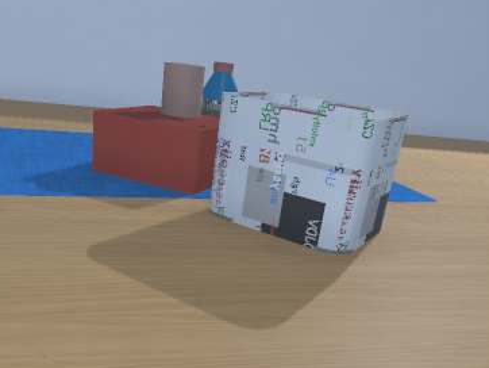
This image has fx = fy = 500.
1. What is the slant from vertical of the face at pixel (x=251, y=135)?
About 0 deg.
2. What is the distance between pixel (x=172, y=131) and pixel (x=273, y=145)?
About 0.142 m.
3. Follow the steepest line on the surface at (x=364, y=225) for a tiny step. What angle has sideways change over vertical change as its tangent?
About 0 deg.
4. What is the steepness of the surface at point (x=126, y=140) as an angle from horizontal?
About 90 deg.
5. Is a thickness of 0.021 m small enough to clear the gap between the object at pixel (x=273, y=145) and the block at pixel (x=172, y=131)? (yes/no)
Yes.
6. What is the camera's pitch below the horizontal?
About 14 deg.
